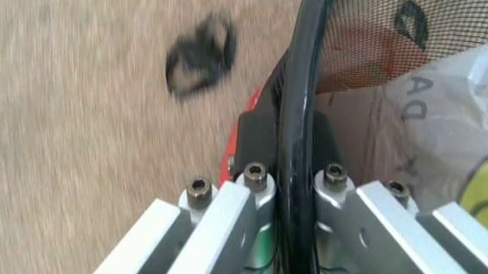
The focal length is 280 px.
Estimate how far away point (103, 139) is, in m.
0.305
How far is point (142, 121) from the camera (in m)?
0.319
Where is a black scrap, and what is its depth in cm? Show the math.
Location: (202, 54)
Endpoints: (166, 82), (235, 33)
Apparent size = √((235 - 166)² + (82 - 33)²) = 85 px
Actual size ≈ 10.1 cm
Depth = focal length × actual size / apparent size = 280 × 10.1 / 85 = 33.3 cm
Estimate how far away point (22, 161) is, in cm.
28.3
